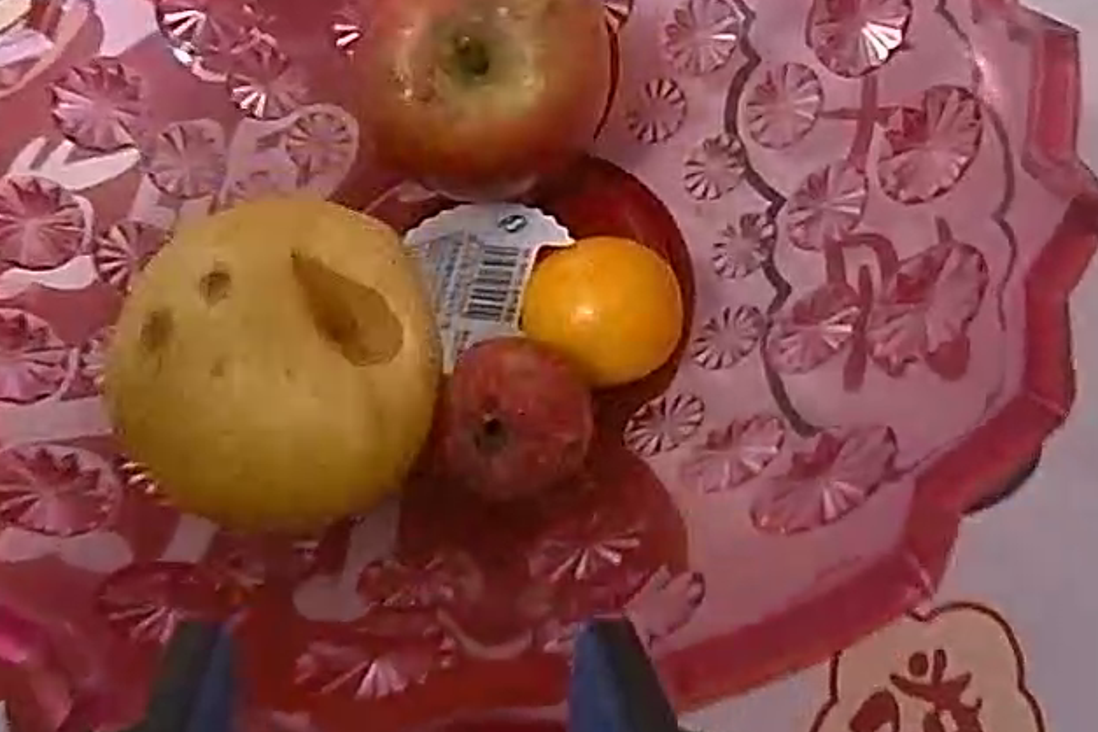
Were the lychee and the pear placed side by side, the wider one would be the pear.
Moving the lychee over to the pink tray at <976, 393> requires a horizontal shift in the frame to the right.
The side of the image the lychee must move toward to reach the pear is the left.
